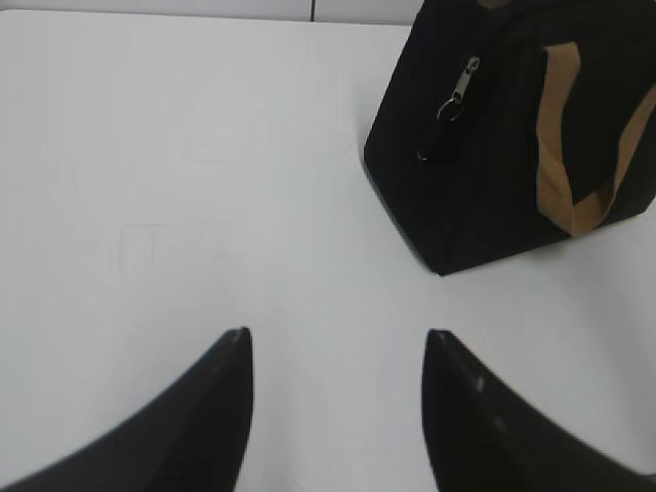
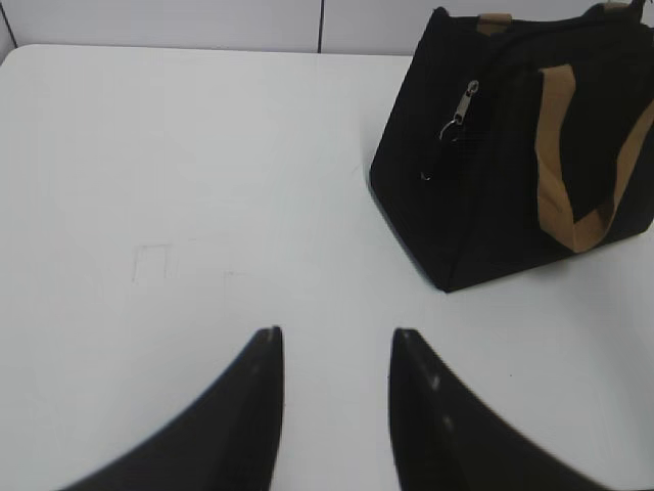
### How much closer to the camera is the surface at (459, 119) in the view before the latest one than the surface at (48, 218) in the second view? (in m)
0.094

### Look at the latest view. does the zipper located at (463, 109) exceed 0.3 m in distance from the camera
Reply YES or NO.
YES

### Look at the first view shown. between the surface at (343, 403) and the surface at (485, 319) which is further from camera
surface at (485, 319)

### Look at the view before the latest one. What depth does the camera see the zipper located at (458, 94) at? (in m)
0.363

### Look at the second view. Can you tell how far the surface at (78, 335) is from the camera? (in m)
0.384

